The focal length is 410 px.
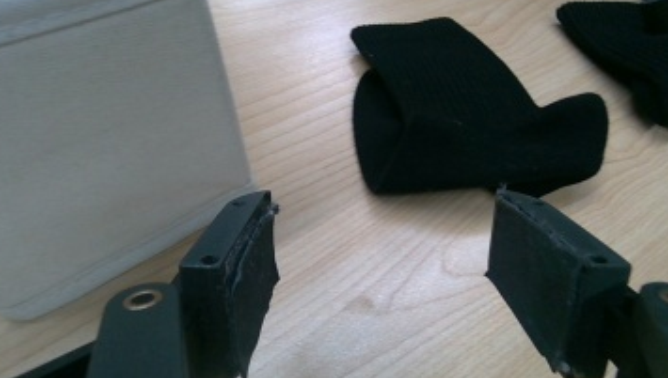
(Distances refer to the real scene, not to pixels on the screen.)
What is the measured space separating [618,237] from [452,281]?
0.08 metres

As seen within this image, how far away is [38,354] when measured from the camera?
0.14 m

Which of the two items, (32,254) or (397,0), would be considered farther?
(397,0)

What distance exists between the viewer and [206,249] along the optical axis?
74 mm

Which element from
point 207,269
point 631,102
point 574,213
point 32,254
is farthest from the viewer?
point 631,102

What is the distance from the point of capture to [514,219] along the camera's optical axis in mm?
88

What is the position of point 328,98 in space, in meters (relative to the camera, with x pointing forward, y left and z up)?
(0.225, 0.003, 0.049)

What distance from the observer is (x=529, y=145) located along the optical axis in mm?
192

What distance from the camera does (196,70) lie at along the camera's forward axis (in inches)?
4.85

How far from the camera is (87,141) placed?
11.7 cm

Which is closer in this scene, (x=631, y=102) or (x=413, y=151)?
(x=413, y=151)

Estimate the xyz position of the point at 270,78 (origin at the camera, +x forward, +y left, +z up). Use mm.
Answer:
(235, 36, 63)

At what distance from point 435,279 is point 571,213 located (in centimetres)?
7.3

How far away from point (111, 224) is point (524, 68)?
0.764ft

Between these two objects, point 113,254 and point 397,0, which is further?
point 397,0

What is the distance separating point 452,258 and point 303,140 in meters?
0.09

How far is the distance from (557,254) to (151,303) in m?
0.07

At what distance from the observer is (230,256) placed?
0.07 m

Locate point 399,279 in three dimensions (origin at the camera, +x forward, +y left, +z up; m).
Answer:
(0.159, -0.026, -0.036)

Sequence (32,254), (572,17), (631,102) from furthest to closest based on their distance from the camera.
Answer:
(572,17)
(631,102)
(32,254)

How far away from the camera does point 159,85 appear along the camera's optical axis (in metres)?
0.12

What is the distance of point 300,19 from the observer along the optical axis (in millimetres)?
273

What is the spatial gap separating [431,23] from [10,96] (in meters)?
0.22
